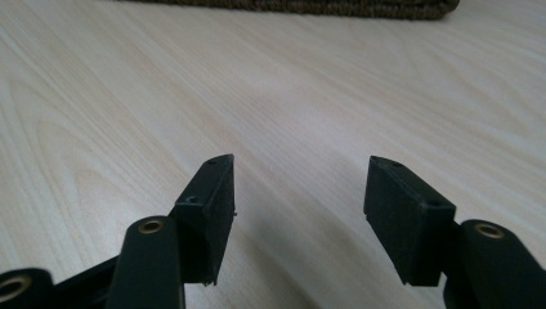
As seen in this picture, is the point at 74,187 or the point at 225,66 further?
the point at 225,66

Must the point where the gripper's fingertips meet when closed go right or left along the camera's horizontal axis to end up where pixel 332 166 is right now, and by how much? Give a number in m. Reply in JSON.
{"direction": "right", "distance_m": 0.020}

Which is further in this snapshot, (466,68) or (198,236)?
(466,68)

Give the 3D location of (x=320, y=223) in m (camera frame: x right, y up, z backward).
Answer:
(0.020, -0.030, -0.121)

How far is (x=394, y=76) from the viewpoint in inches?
6.28

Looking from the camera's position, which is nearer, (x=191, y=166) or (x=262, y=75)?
(x=191, y=166)

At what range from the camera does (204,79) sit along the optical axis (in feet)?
0.53

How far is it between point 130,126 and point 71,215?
0.05m

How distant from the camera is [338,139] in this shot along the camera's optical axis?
0.461 ft

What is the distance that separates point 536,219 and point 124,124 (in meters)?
0.20

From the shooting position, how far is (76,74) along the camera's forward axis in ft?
0.55

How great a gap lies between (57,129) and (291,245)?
0.14m

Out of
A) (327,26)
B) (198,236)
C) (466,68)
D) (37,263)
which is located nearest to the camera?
(198,236)

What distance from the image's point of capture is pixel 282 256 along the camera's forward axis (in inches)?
4.51

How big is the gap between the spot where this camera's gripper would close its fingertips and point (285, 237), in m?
0.03

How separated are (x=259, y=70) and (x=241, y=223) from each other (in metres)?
0.09

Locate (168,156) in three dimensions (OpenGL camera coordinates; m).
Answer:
(-0.052, -0.001, -0.138)

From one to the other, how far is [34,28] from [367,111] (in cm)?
22.2

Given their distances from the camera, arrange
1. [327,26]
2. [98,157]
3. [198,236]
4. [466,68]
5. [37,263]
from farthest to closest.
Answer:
[327,26] > [466,68] > [98,157] > [37,263] > [198,236]

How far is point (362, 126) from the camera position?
5.67 inches

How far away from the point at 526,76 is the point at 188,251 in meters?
0.20

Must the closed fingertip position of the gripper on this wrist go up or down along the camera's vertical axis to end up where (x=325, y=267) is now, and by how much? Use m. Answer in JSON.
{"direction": "down", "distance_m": 0.039}

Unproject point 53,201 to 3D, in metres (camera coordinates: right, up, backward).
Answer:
(-0.101, -0.022, -0.128)

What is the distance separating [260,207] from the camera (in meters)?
0.12

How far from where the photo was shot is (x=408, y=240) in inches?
2.78

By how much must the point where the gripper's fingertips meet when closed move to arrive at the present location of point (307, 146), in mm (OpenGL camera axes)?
(8, 11, -27)

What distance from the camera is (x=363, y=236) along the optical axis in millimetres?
118
